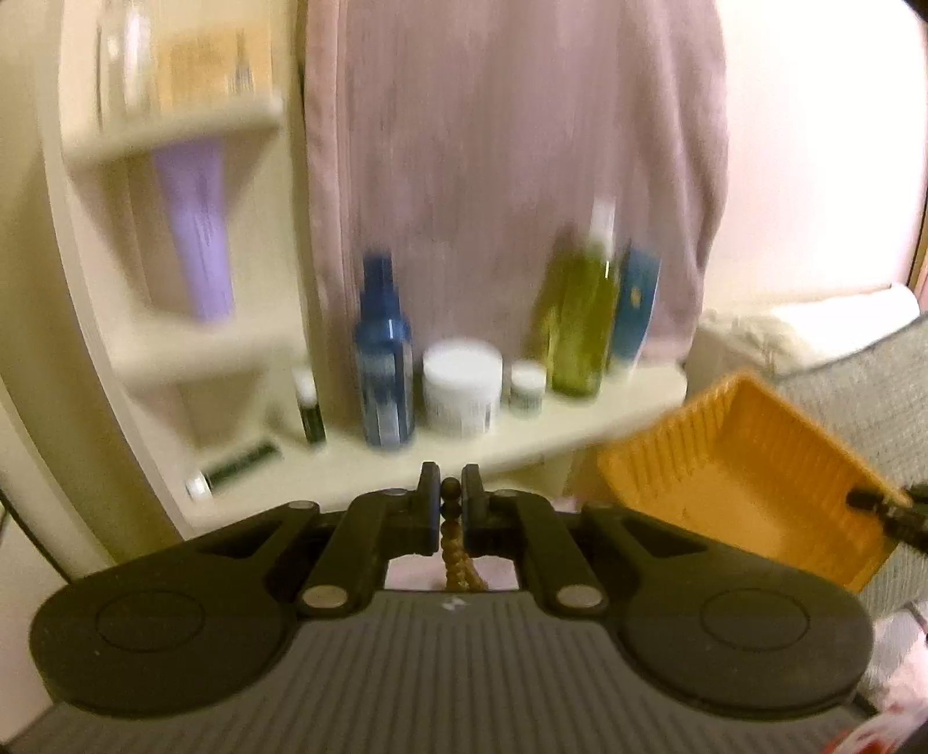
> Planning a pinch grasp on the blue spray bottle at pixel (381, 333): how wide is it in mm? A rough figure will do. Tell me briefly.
About 36 millimetres across.
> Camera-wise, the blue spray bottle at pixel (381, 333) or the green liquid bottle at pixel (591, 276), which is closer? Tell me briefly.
the blue spray bottle
